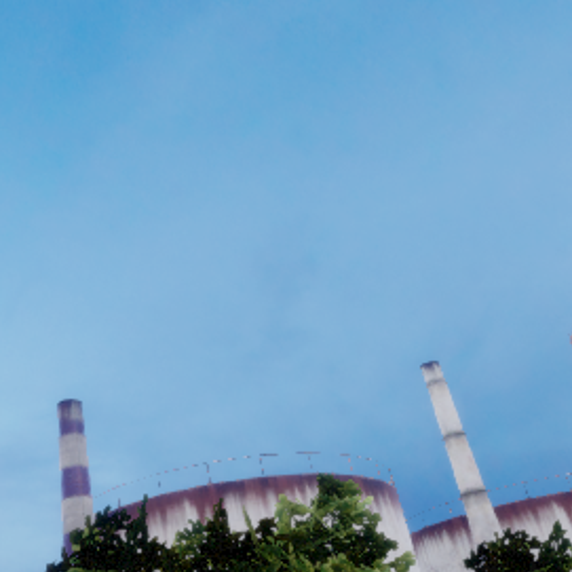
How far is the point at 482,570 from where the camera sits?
79.6 ft

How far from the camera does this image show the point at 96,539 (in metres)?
13.9

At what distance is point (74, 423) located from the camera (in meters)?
74.8

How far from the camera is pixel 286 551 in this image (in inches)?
536

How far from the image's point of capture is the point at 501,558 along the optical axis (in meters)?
23.0

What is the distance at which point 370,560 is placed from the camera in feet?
65.4
